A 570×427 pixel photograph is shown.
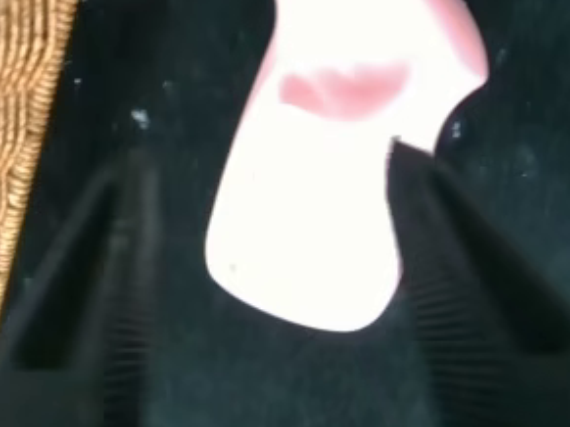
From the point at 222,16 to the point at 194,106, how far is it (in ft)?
0.091

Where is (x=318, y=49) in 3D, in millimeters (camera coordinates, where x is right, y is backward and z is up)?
(7, -147, 38)

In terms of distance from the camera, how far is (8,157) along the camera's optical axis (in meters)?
0.187

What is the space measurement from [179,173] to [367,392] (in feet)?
0.315

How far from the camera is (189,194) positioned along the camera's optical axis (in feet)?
0.648

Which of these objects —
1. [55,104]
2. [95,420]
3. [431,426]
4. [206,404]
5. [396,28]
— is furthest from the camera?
[206,404]

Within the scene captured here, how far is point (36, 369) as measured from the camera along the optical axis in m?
0.073

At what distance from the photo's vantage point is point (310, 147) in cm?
15.1

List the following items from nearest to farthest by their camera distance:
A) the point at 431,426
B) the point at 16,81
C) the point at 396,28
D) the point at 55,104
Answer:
the point at 396,28
the point at 16,81
the point at 55,104
the point at 431,426

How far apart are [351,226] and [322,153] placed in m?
0.020

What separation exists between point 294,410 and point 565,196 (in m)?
0.117

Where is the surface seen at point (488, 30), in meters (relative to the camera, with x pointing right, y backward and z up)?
(0.049, -0.157, 0.044)

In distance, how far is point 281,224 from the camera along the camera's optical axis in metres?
0.161

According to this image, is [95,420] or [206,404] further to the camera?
[206,404]

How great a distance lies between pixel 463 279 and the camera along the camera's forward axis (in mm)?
90

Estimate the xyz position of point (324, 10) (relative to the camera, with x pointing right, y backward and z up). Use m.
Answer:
(0.009, -0.145, 0.047)

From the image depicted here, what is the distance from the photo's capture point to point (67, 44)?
183 mm

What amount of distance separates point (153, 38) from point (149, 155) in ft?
0.122

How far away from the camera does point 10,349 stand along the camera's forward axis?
76mm

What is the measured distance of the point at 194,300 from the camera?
8.54 inches

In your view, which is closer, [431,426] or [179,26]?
[179,26]

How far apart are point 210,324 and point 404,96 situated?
0.111 m

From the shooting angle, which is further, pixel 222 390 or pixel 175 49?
pixel 222 390
